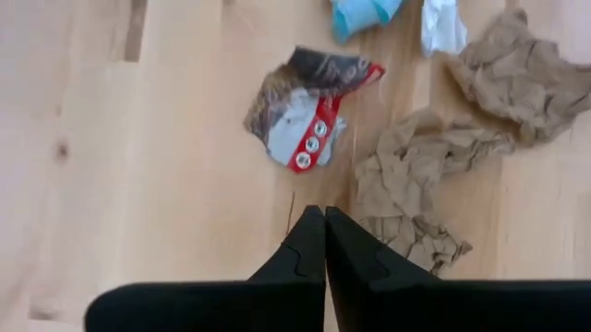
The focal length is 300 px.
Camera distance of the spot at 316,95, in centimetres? 16.5 cm.
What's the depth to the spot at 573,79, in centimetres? 16.8 cm.
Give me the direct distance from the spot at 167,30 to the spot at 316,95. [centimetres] 10.2 cm.
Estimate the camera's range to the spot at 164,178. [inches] 6.9 in.
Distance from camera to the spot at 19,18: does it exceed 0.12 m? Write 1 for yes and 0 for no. 1
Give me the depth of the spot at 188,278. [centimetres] 17.0 cm.
